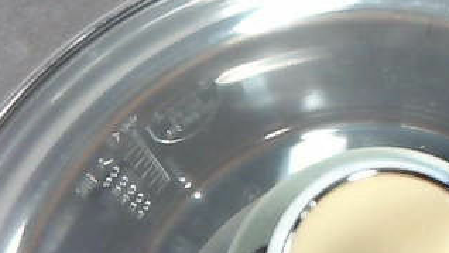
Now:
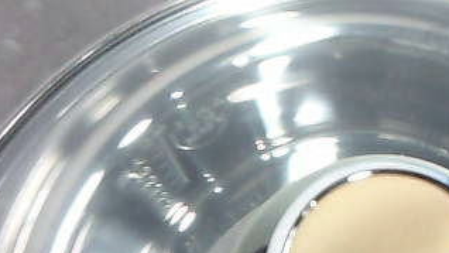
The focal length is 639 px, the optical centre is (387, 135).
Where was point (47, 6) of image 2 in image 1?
out of view
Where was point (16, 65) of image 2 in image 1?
out of view
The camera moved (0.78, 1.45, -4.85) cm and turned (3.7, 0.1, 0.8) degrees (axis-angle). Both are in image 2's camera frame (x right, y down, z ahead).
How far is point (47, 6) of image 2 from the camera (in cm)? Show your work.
Same point in image 1: out of view, so can't triangulate
Depth by eye ≈ 42.3 cm
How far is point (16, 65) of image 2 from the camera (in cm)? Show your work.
Same point in image 1: out of view, so can't triangulate
Depth by eye ≈ 40.5 cm
